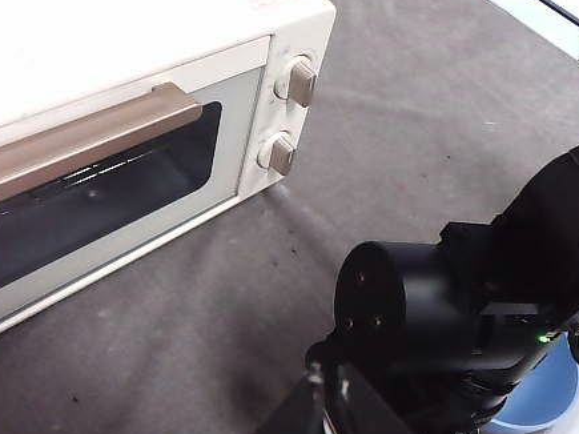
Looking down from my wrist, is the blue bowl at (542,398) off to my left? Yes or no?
no
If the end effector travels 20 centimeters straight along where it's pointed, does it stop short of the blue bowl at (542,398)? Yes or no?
yes
